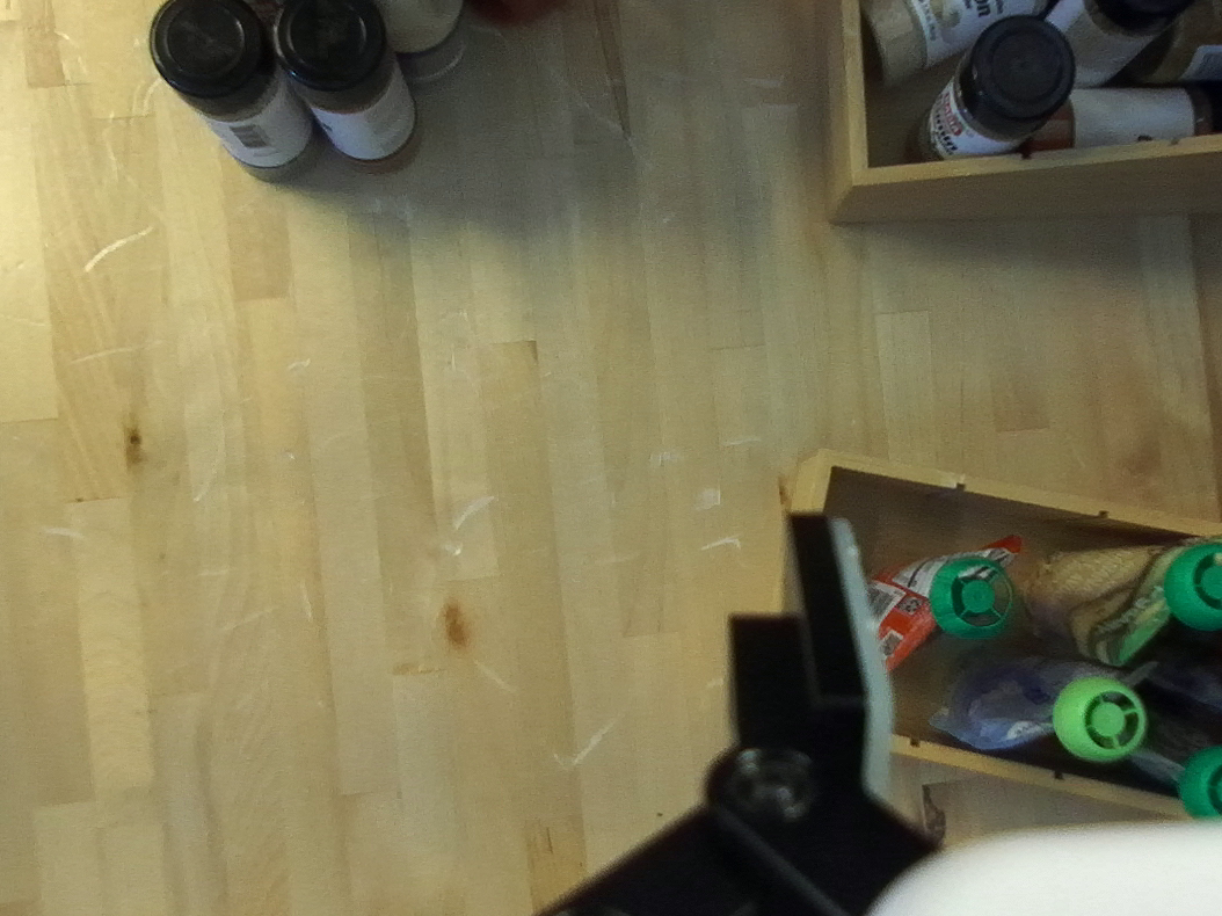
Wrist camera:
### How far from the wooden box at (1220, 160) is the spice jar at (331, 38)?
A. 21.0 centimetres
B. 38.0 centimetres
B. 38.0 centimetres

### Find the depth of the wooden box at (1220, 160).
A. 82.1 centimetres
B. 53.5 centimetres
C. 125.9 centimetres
B. 53.5 centimetres

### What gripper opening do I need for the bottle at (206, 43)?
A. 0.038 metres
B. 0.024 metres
A. 0.038 metres

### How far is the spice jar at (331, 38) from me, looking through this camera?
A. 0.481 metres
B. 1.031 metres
A. 0.481 metres

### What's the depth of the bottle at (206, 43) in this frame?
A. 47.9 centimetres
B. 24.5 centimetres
A. 47.9 centimetres

